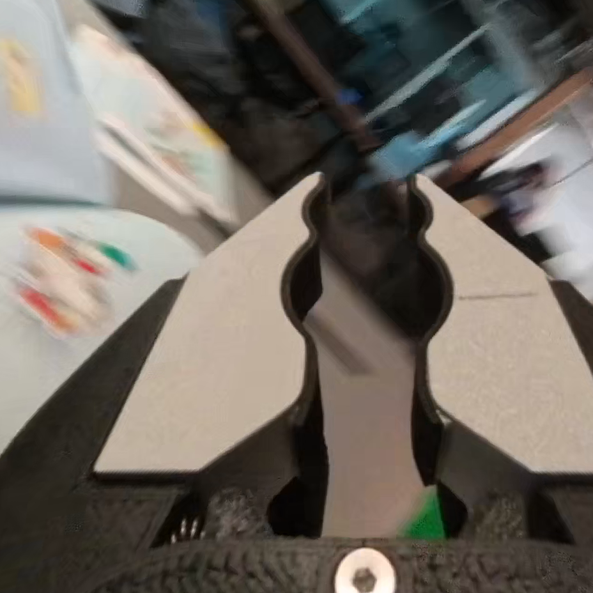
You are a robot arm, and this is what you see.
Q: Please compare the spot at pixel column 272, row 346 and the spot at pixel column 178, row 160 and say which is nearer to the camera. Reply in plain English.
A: From the camera's viewpoint, the closer of the spot at pixel column 272, row 346 and the spot at pixel column 178, row 160 is the spot at pixel column 272, row 346.
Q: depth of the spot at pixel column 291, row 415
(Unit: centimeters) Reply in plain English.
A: The picture puts the spot at pixel column 291, row 415 at a depth of 7.5 cm.
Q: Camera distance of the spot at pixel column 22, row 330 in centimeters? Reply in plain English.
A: Looking through the camera, the spot at pixel column 22, row 330 is about 21.4 cm away.
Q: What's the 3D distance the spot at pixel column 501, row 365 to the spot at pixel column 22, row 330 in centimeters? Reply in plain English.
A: distance from the spot at pixel column 501, row 365 to the spot at pixel column 22, row 330 is roughly 19.0 cm
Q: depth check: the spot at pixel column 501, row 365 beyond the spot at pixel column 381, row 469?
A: no
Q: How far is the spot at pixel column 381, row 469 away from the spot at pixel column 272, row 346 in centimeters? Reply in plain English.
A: Taking depth into account, the spot at pixel column 381, row 469 and the spot at pixel column 272, row 346 are 35.3 cm apart.
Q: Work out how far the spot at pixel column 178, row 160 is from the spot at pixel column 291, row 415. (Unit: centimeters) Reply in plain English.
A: The real-world distance between the spot at pixel column 178, row 160 and the spot at pixel column 291, row 415 is approximately 41.3 cm.
